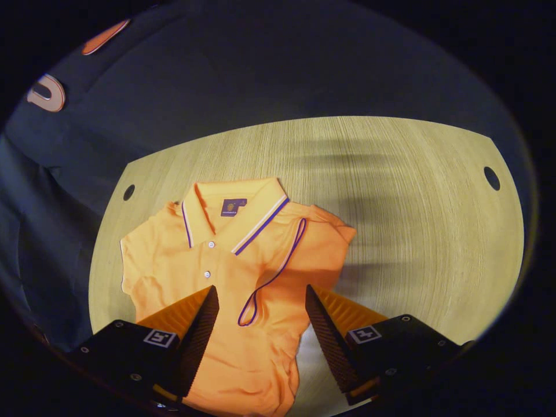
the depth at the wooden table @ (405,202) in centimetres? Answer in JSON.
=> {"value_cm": 20.2}
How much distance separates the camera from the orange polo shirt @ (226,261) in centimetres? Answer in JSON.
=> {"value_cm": 22.5}
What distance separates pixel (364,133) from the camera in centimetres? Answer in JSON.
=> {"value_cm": 26.4}
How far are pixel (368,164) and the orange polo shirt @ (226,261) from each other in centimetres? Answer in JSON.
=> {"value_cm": 24.9}
